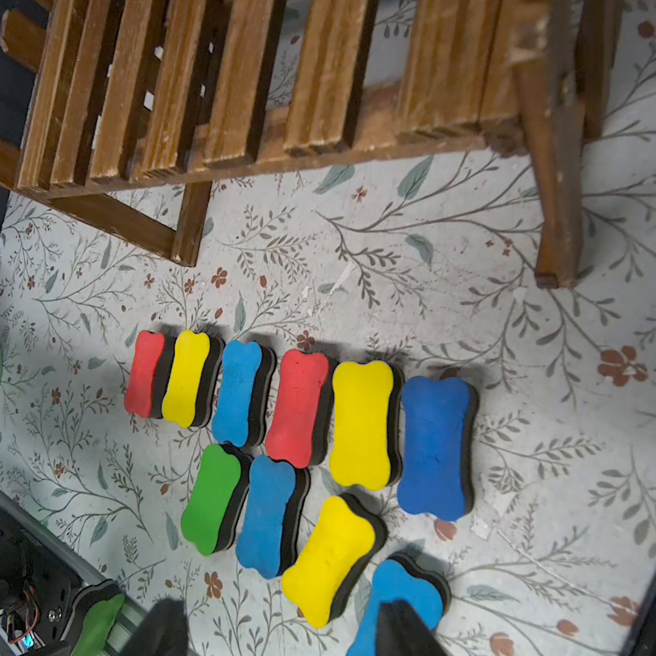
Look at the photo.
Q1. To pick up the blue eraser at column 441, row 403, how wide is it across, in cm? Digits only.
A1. 3.3

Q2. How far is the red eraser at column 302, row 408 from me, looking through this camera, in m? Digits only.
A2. 0.287

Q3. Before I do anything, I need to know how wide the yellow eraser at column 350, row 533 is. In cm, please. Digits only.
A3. 3.6

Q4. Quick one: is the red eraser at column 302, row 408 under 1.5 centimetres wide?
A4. no

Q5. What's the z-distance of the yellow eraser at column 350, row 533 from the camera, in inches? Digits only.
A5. 10.1

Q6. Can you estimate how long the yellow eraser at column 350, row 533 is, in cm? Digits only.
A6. 7.1

